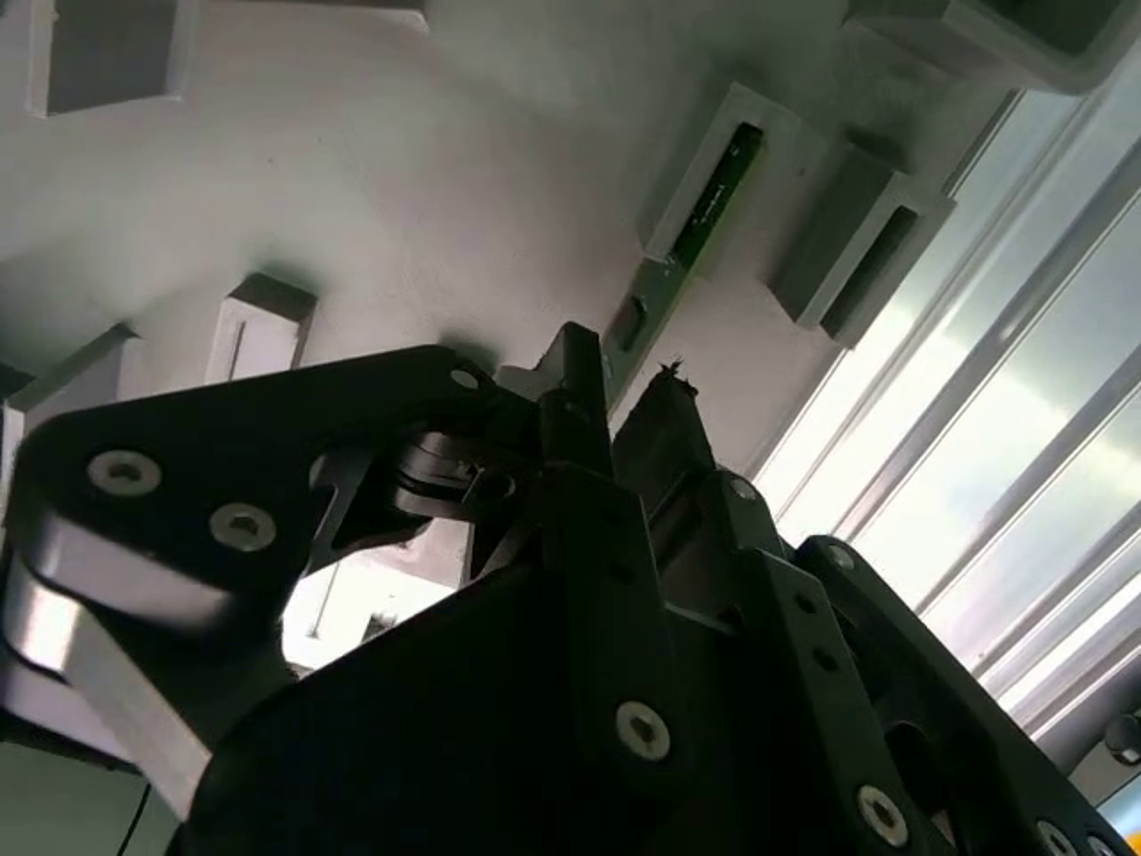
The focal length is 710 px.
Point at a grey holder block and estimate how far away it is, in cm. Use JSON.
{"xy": [874, 222], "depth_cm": 13.8}
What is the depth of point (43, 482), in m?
0.06
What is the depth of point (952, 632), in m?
0.24
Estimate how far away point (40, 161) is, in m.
0.15
